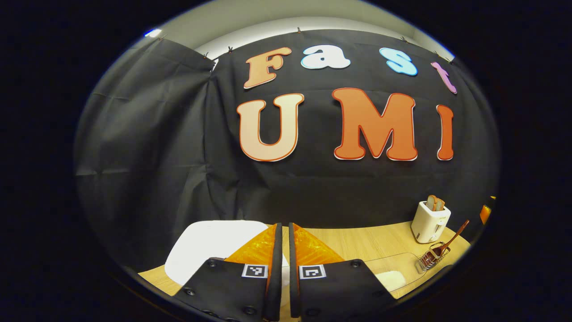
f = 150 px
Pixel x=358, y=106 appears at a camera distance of 43.9 cm.
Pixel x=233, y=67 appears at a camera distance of 70.2 cm.
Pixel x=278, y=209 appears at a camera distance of 65.8 cm.
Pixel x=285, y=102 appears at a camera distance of 54.8 cm.
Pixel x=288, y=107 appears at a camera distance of 54.4 cm.
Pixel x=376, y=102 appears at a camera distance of 41.1 cm.
